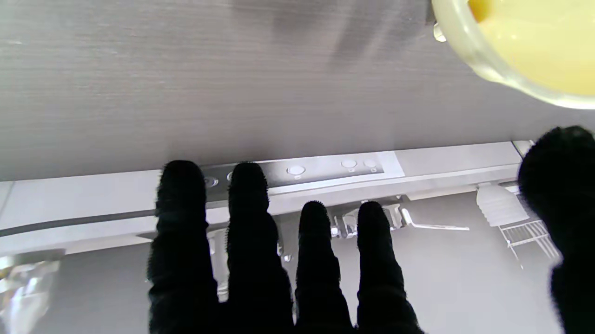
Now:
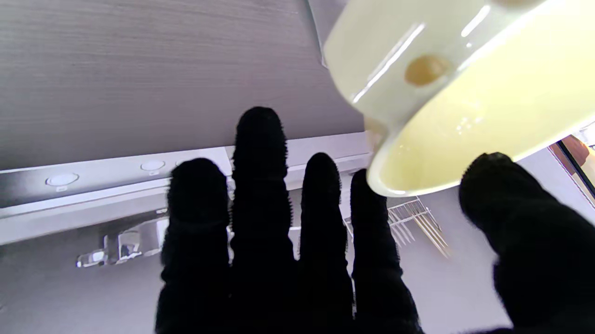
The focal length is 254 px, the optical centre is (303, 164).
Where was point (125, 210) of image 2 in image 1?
[340, 198]
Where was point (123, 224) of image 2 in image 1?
[343, 209]
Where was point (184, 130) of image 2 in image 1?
[385, 139]
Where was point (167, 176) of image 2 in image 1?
[362, 173]
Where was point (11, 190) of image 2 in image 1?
[269, 176]
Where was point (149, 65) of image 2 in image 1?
[415, 102]
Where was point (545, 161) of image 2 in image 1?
out of view
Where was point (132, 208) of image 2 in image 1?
[344, 197]
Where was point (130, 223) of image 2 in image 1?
[347, 208]
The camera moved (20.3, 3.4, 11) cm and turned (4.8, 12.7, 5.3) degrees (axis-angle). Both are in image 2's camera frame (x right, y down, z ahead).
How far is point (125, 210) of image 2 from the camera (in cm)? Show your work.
In image 1: (340, 198)
Lens distortion: small
Corrected for the turn = (340, 198) rotated by (-4.8, -12.7, -5.3) degrees = (288, 219)
Shift in x = 288 − 125 = 163 px
Pixels from centre = 288 − 303 = -15 px
Depth = (focal length × move right − pixels from centre × move ahead) ÷ shift = (254 × 20.3 − (-15) × 11) ÷ 163 = (5156.2 − (-165)) ÷ 163 = 5321.2 ÷ 163 = 32.6 cm
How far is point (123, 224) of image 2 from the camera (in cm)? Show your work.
In image 1: (343, 209)
Lens distortion: small
Corrected for the turn = (343, 209) rotated by (-4.8, -12.7, -5.3) degrees = (292, 229)
Shift in x = 292 − 123 = 169 px
Pixels from centre = 292 − 303 = -11 px
Depth = (focal length × move right − pixels from centre × move ahead) ÷ shift = (254 × 20.3 − (-11) × 11) ÷ 169 = (5156.2 − (-121)) ÷ 169 = 5277.2 ÷ 169 = 31.2 cm
